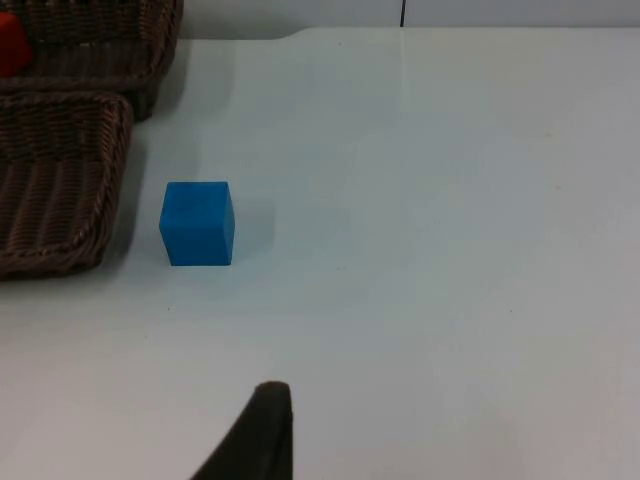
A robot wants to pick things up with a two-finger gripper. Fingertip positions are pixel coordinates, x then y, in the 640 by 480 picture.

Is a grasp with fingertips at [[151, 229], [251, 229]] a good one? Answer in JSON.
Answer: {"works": true}

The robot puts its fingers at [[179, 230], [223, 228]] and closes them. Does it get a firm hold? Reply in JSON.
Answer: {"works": false, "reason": "too_narrow"}

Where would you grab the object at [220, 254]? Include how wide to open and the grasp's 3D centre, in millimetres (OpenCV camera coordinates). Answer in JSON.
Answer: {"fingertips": [[157, 230], [244, 229]], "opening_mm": 71, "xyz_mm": [-96, -23, 501]}

